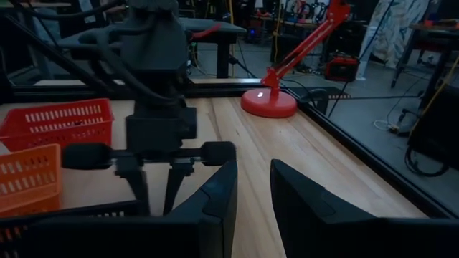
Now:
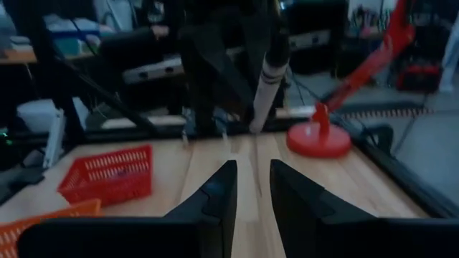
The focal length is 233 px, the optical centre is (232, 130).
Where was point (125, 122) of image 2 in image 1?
[66, 83]
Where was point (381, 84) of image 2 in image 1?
[313, 71]
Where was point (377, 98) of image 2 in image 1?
[309, 83]
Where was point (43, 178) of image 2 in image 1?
out of view
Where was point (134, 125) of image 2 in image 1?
[77, 85]
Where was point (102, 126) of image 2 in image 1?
[35, 85]
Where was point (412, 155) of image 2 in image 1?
hidden
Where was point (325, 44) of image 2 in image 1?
moved
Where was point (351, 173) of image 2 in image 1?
[297, 128]
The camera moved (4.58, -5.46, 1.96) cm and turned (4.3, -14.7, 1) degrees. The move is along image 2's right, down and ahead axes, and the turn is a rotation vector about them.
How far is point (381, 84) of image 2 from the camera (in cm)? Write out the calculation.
In image 1: (313, 71)
Lens distortion: small
With the camera's turn undone = (313, 71) rotated by (-4.3, 14.7, -1) degrees = (385, 81)
Parallax in x = 385 - 381 = 4 px, too small to triangulate
Estimated depth ≈ 374.7 cm
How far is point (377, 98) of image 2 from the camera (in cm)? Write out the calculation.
In image 1: (309, 83)
Lens distortion: small
With the camera's turn undone = (309, 83) rotated by (-4.3, 14.7, -1) degrees = (381, 94)
Parallax in x = 381 - 377 = 4 px, too small to triangulate
Estimated depth ≈ 322.7 cm
